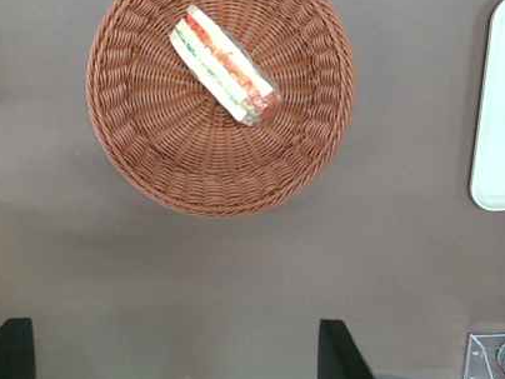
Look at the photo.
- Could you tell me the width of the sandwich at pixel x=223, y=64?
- 5.0 cm
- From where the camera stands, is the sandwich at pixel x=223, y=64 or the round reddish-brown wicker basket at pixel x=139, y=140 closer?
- the sandwich
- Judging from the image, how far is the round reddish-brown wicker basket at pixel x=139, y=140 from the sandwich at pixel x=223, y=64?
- 15.8 cm
